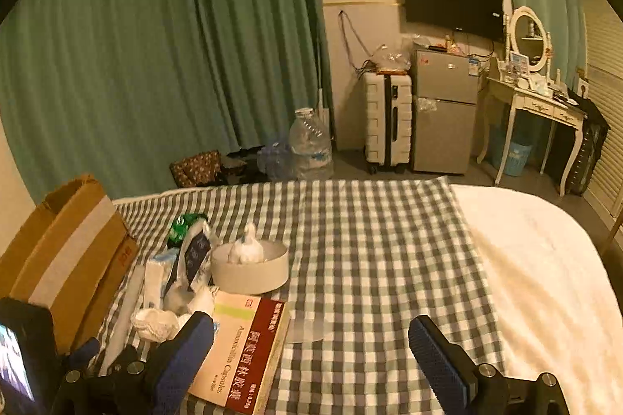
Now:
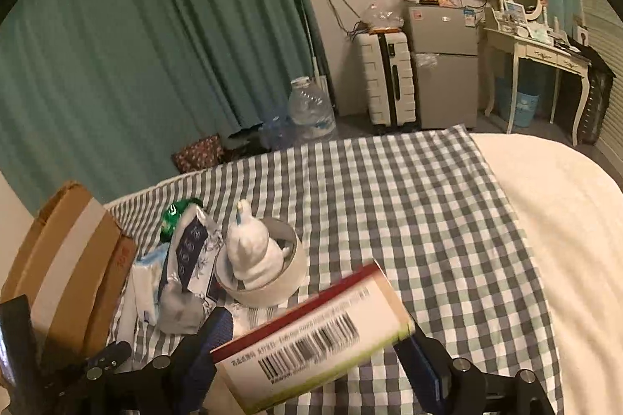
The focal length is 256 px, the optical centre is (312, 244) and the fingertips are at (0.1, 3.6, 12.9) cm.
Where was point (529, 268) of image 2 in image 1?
[486, 303]
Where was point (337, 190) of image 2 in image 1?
[327, 225]
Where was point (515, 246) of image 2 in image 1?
[475, 285]
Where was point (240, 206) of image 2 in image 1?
[246, 228]
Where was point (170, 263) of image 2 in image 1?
[179, 264]
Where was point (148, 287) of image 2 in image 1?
[159, 281]
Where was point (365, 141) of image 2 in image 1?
[357, 184]
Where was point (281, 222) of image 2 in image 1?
[276, 246]
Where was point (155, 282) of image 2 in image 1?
[164, 278]
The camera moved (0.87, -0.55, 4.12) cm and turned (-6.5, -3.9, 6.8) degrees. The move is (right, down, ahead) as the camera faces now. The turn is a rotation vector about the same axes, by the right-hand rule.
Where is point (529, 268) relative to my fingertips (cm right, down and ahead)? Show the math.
Same point in image 1: (486, 303)
Lens distortion: too large to triangulate
Estimated depth: about 15.6 cm
Right of the camera: about 18.4 cm
Down from the camera: about 2.0 cm
Offset = (right, down, depth) - fingertips = (18.4, 2.0, 15.6) - (0.1, 3.6, 12.9) = (18.3, -1.6, 2.7) cm
Would the fingertips close on that exact spot? no
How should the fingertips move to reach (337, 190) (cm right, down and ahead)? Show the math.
Same point in image 1: (327, 225)
Lens distortion: small
Corrected for the turn = (327, 225) rotated by (6.5, 3.9, -6.8) degrees = (341, 193)
Shift in x = 341 - 337 = 4 px, too small to triangulate
Estimated depth: about 27.0 cm
Right of the camera = (x - centre x) * depth / focal length = (337 - 312) * 27.0 / 256 = 2.6 cm
Down from the camera = (y - centre y) * depth / focal length = (190 - 244) * 27.0 / 256 = -5.7 cm
Offset = (right, down, depth) - fingertips = (2.6, -5.7, 27.0) - (0.1, 3.6, 12.9) = (2.5, -9.3, 14.1) cm
Would the fingertips close on that exact spot? no
